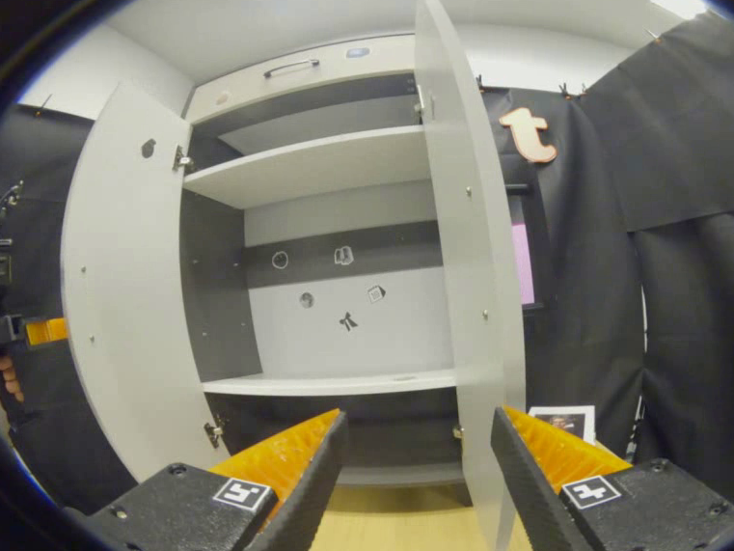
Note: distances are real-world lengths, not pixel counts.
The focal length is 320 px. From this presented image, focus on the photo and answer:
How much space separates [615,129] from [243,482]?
736 millimetres

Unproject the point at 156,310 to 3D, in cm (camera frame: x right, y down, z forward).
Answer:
(-19.8, 3.2, 23.7)

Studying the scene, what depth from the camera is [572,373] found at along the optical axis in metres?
0.456

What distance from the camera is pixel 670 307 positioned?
347mm

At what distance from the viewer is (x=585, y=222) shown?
460 millimetres

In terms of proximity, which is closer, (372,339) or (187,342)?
(187,342)

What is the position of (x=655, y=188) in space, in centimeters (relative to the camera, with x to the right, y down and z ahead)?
(49.0, -18.9, 34.0)

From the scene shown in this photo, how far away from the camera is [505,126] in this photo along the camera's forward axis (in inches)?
19.79

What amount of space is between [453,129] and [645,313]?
60.5cm

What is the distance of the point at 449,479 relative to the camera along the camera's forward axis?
0.809ft

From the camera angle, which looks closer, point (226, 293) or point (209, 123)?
point (209, 123)

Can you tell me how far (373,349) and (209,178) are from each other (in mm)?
314

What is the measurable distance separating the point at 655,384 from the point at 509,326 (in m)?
0.645

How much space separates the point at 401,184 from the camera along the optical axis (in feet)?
1.308

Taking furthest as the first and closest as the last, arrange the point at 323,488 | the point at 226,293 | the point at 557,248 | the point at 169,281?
1. the point at 557,248
2. the point at 226,293
3. the point at 169,281
4. the point at 323,488

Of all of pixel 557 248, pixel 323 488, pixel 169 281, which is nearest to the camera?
pixel 323 488

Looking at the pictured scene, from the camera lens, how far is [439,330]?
0.388 m

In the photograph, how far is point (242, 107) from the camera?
260 millimetres

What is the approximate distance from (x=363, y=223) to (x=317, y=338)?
0.186 meters

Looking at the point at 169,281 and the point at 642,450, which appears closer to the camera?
the point at 169,281

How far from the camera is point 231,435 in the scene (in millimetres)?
287

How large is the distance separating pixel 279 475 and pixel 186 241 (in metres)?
0.295

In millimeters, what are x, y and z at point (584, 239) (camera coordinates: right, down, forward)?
(391, -82, 460)
